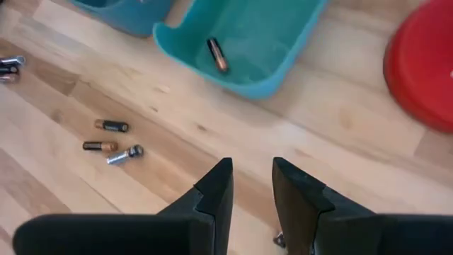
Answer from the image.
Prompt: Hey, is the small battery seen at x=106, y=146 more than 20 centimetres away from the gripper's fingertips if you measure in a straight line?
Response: yes

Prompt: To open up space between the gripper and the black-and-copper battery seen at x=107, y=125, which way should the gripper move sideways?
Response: right

